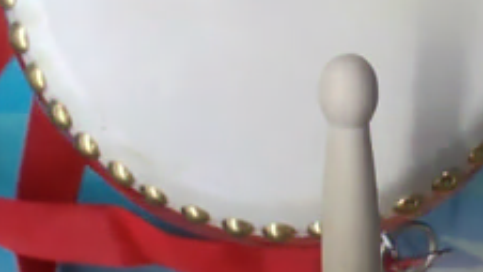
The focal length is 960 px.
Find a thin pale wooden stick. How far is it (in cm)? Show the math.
Pixel: (351, 247)
Endpoints: (321, 242), (378, 241)
Span in the image = sqrt((378 - 321)^2 + (242 - 241)^2) = 57 px
Real span ≈ 1.0 cm
Distance = focal length * real span / span in the image = 960 * 1.0 / 57 = 16.8 cm
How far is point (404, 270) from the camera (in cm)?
39.4
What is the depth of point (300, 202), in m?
0.281
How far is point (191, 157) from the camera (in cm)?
27.7
